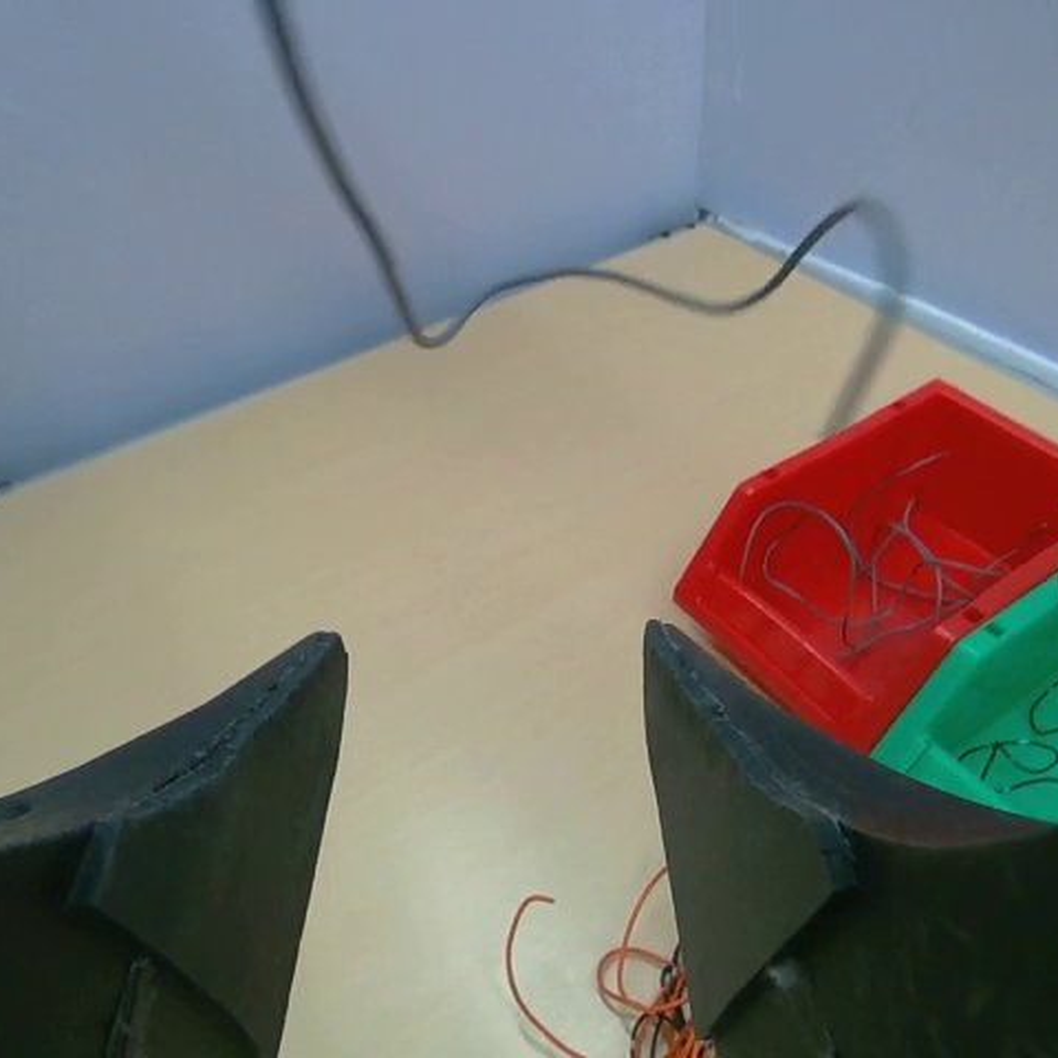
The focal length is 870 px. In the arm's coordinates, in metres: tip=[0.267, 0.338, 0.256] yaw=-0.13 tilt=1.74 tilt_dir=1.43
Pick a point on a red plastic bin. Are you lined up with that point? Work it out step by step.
Red plastic bin: at (1006, 505)
Spot straight below the gripper: below the image
Offset right in the image ≈ 0.238 m
Offset up in the image ≈ 0.242 m
Image right, in the arm's axes = (cos(yaw), sin(yaw)) = (cos(-0.13), sin(-0.13)) = (0.992, -0.130)
Image up, in the arm's axes = (-sin(yaw), cos(yaw)) = (0.130, 0.992)
Move = offset right · image right + offset up · image up = 0.238 · (0.992, -0.130) + 0.242 · (0.130, 0.992) = (0.268, 0.209) m
New position = tip + move = (0.267, 0.338) + (0.268, 0.209) = (0.535, 0.547) m
Distance to move = √(0.268² + 0.209²) = 0.340 m
Lined up (within 0.02 m)? 0.340 ≥ 0.02, so no
